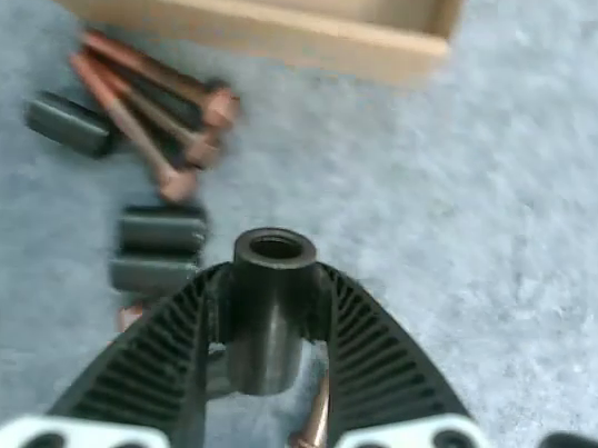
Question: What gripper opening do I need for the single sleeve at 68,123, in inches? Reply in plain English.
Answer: roughly 0.7in

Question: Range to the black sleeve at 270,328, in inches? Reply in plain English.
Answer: Depth: 4.6in.

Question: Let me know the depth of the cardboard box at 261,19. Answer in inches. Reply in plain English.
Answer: I'd estimate 6.6in.

